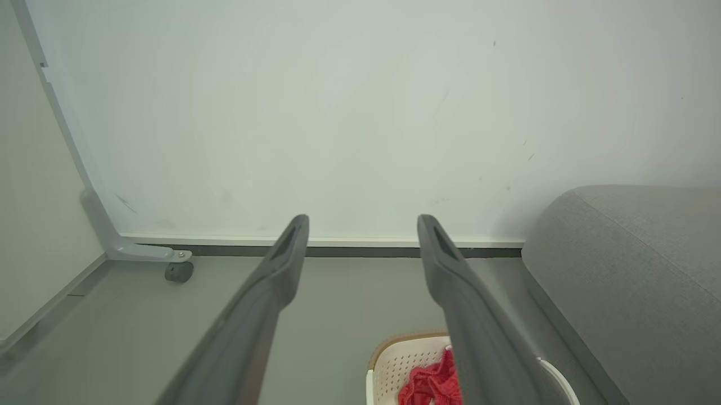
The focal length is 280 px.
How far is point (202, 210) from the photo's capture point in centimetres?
70.1

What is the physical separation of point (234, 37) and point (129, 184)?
44.2 cm

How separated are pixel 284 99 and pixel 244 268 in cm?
45.8

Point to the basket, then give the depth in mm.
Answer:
(394, 360), 486 mm

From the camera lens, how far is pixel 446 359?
47.9 cm

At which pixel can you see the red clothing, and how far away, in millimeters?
(431,382), 474 millimeters

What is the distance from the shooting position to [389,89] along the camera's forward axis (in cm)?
59.5

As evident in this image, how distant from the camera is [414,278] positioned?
774 mm

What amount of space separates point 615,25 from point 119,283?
1.307 meters

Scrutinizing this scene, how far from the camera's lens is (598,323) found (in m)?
0.493

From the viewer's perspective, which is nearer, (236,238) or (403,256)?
(236,238)

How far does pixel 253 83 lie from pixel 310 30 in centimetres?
15.8

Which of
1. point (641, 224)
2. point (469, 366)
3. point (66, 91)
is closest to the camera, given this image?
point (469, 366)

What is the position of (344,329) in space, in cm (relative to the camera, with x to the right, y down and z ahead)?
(-4.2, 27.0, 62.6)

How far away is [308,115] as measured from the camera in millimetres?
607

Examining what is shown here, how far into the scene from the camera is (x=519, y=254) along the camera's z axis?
858 mm

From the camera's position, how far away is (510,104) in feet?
2.072

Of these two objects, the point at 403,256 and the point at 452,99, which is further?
the point at 403,256

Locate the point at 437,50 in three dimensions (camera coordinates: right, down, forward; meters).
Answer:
(0.156, -0.342, 0.564)
